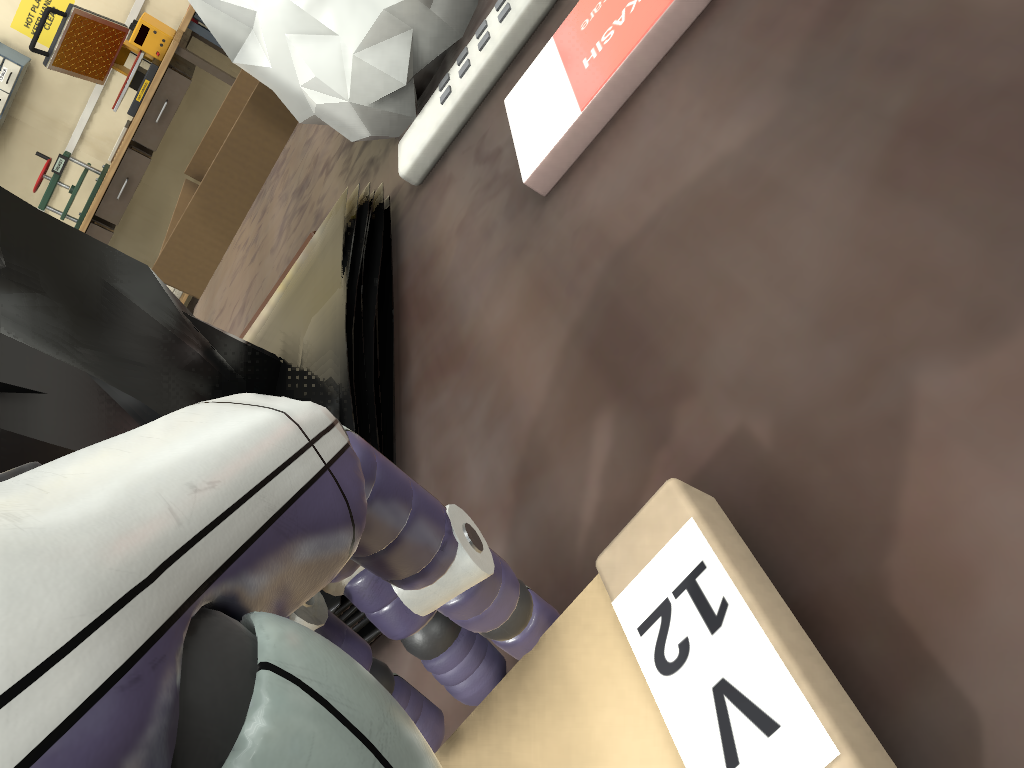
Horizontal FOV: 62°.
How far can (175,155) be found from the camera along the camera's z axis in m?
5.093

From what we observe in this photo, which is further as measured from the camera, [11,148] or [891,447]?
[11,148]

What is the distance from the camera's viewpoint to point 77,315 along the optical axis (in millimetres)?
348

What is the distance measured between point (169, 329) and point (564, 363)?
0.198 metres

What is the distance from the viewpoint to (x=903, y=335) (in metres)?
0.164

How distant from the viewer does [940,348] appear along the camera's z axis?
6.14 inches

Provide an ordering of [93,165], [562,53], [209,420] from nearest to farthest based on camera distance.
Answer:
1. [209,420]
2. [562,53]
3. [93,165]

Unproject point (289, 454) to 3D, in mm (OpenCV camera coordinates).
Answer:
(-28, 9, 109)

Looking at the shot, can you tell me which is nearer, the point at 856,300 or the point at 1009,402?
the point at 1009,402

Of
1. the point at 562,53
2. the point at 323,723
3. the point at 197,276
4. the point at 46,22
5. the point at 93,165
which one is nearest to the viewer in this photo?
the point at 323,723

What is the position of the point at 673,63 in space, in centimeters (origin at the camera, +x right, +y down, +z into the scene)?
(5.3, -10.4, 27.9)

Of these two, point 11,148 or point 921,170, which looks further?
point 11,148

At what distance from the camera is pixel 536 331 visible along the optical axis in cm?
28.1

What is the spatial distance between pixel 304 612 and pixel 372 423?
160 mm

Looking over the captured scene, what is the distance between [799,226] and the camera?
199mm

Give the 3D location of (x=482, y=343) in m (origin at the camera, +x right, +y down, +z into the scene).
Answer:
(-0.011, -0.015, 0.311)

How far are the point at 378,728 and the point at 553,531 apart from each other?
15.0 cm

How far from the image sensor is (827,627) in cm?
15.2

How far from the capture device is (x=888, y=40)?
0.657 feet

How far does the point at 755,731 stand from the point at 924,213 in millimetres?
107

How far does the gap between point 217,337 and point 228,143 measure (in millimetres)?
615

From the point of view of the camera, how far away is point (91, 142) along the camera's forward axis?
16.235ft

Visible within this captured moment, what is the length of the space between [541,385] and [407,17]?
11.62 inches
